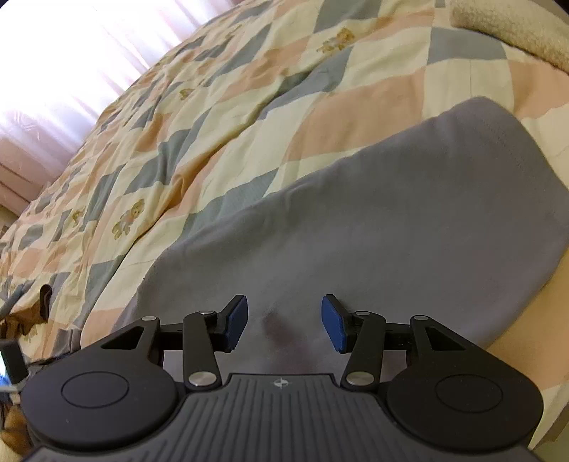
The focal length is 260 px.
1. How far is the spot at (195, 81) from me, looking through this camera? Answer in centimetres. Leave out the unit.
55.3
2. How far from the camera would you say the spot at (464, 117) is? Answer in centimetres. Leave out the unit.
15.6
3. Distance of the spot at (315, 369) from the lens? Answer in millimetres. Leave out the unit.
156
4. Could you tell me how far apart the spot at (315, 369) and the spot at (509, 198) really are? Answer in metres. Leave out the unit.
0.172
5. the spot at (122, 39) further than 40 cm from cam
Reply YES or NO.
YES
